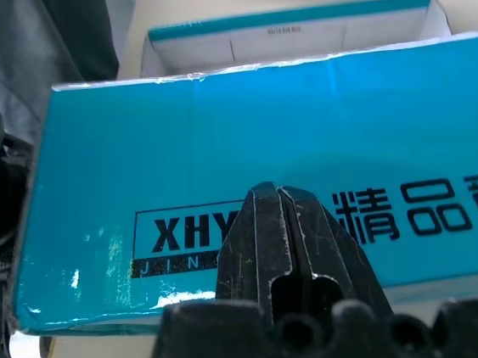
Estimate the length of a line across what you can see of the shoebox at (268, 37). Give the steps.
Actual size ≈ 22.6 cm
Endpoints: (142, 54), (445, 14)
Size in pixels = √((445 - 142)² + (54 - 14)²) = 306 px
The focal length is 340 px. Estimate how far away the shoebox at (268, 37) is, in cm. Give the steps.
Depth = focal length × actual size / size in pixels = 340 × 22.6 / 306 = 25.1 cm
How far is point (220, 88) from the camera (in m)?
0.140
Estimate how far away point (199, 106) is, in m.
0.136
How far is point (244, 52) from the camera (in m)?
0.279
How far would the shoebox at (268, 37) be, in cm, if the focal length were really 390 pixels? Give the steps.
Depth = focal length × actual size / size in pixels = 390 × 22.6 / 306 = 28.8 cm
